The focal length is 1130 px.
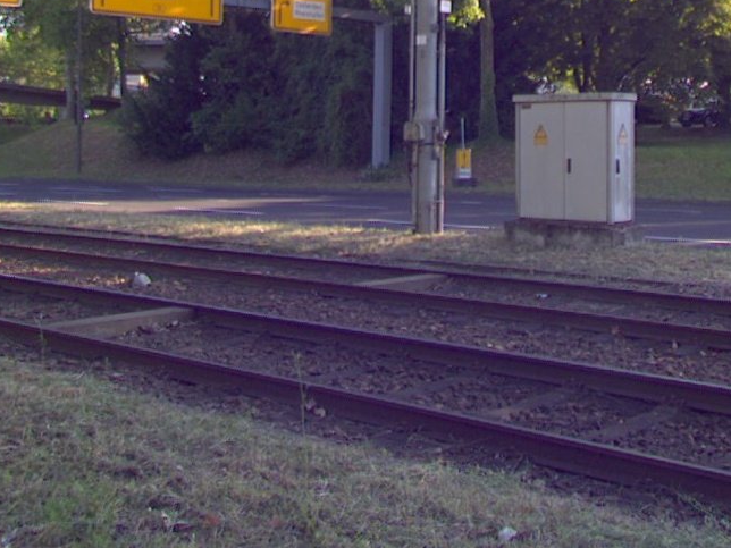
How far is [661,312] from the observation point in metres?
10.2

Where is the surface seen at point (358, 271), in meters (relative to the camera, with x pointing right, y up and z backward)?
(-0.07, 0.04, -13.06)

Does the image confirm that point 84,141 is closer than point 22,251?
No

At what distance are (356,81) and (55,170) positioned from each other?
2118 cm

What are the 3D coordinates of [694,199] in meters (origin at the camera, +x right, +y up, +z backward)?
(8.67, 1.90, -29.61)

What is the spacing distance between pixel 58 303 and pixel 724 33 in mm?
35132

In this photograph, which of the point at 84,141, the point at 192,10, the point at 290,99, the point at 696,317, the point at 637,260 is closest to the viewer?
the point at 696,317

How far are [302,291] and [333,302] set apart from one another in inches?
25.1

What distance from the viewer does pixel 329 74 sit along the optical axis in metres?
45.3

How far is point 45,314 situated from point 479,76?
31072mm

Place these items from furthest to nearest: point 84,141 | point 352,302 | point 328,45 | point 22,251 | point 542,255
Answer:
point 84,141
point 328,45
point 22,251
point 542,255
point 352,302

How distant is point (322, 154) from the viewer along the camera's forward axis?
4378 centimetres

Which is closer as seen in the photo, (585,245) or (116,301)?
(116,301)

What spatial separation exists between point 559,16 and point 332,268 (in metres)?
38.3

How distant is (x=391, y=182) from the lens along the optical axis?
39.5m

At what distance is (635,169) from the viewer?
13.0 m

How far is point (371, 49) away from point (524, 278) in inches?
1322

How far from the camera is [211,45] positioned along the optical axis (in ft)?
165

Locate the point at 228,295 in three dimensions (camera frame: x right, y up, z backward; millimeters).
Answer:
(-1366, -201, -11558)

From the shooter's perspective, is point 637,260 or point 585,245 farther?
point 585,245

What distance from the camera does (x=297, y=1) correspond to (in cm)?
3640

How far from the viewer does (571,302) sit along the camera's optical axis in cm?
1078

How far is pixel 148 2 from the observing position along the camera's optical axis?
32.6 metres
